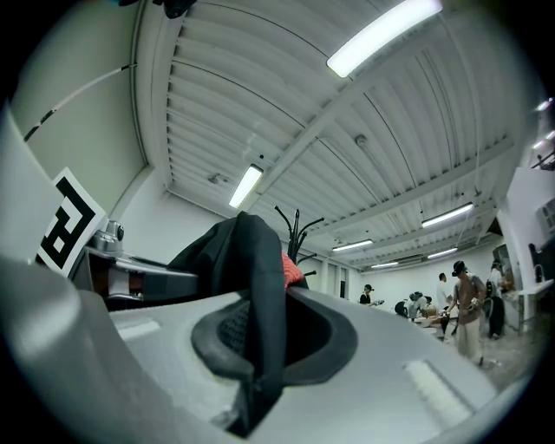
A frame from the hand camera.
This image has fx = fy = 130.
What's the distance to the spot at (205, 175) from the camera position?
=> The camera is 236 cm from the spot at (205, 175).
Which one is closer up, the spot at (347, 126) or the spot at (342, 151)?
=> Going with the spot at (347, 126).
Depth check: which is nearer the camera, the spot at (256, 208) or the spot at (375, 168)?
=> The closer one is the spot at (375, 168).
Check: the spot at (242, 189) nearer than 400 cm to camera? Return a boolean.
=> true
Tell me the distance between the spot at (342, 151) and the spot at (190, 162).
=> Roughly 259 cm.
Need depth of the spot at (190, 162) from the camera.
=> The spot at (190, 162) sits about 209 cm away.
How far do you reckon the spot at (256, 208) is from the spot at (205, 175)?
=> 134 cm or so.
